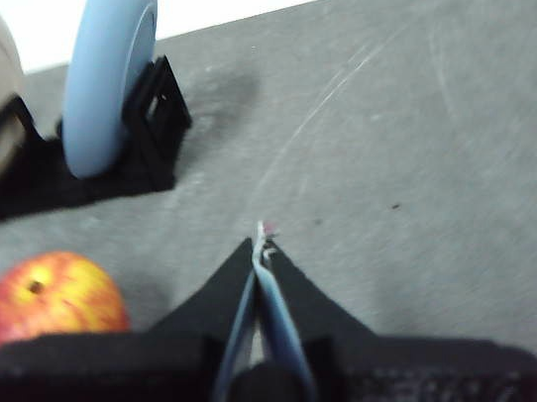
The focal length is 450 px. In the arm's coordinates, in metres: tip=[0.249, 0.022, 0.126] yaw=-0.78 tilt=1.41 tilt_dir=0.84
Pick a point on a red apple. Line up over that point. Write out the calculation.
Red apple: pixel (49, 298)
Going straight down, the gripper lands: below the picture
Offset right in the picture ≈ -0.123 m
Offset up in the picture ≈ 0.056 m
Picture right, in the arm's axes = (cos(yaw), sin(yaw)) = (cos(-0.78), sin(-0.78)) = (0.711, -0.703)
Picture up, in the arm's axes = (-sin(yaw), cos(yaw)) = (0.703, 0.711)
Move = offset right × picture right + offset up × picture up = -0.123 × (0.711, -0.703) + 0.056 × (0.703, 0.711) = (-0.048, 0.126) m
Target = tip + move = (0.249, 0.022) + (-0.048, 0.126) = (0.201, 0.148) m
Distance to move = √((-0.048)² + 0.126²) = 0.135 m
Already lined up (within 0.02 m)? 0.135 ≥ 0.02, so no
